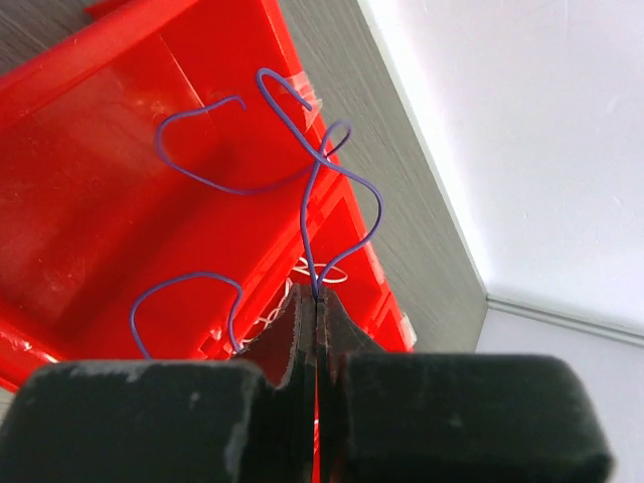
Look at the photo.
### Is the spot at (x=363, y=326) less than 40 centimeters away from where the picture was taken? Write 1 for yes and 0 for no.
1

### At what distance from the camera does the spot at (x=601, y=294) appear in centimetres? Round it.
75 centimeters

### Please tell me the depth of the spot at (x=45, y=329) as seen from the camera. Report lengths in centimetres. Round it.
18 centimeters

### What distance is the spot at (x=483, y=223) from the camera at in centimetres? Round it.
67 centimeters

